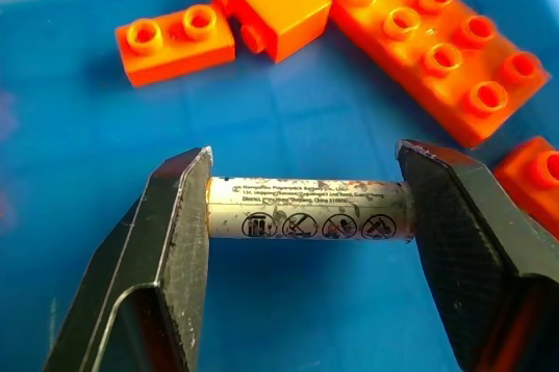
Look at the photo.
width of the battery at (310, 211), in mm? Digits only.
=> 13
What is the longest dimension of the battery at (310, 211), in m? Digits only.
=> 0.046
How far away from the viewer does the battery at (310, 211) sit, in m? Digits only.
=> 0.091
